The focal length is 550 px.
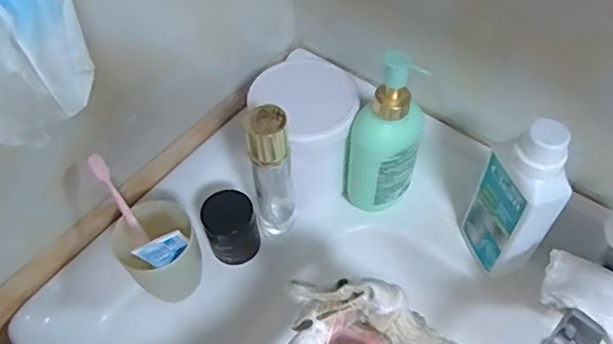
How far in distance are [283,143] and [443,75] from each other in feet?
0.778

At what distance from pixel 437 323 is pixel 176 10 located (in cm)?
46.5

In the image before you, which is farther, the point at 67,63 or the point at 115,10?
the point at 115,10

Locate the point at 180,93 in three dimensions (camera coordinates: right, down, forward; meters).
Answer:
(-0.138, -0.086, 0.600)

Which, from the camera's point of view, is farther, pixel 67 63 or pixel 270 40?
pixel 270 40

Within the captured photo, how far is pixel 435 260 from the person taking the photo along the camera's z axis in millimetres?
633

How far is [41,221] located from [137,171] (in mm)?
118

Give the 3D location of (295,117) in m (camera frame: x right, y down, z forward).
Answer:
(-0.012, -0.059, 0.598)

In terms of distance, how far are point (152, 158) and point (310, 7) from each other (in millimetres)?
273

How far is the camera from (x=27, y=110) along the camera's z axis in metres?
0.276

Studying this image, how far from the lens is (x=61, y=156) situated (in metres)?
0.514

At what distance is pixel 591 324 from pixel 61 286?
0.514 metres

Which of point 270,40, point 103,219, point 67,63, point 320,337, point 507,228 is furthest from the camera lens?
point 270,40

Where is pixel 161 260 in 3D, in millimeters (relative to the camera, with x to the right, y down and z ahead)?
(-130, 79, 492)

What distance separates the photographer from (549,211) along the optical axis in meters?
0.495

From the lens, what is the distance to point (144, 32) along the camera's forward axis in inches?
20.17

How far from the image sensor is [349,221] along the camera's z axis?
663 mm

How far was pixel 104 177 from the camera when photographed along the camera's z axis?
1.712 feet

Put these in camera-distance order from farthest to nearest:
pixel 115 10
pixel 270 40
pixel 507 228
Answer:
pixel 270 40
pixel 507 228
pixel 115 10

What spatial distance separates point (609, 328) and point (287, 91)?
375mm

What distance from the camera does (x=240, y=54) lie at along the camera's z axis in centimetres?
64.0

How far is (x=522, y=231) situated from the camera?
1.690ft

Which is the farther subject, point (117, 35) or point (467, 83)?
point (467, 83)
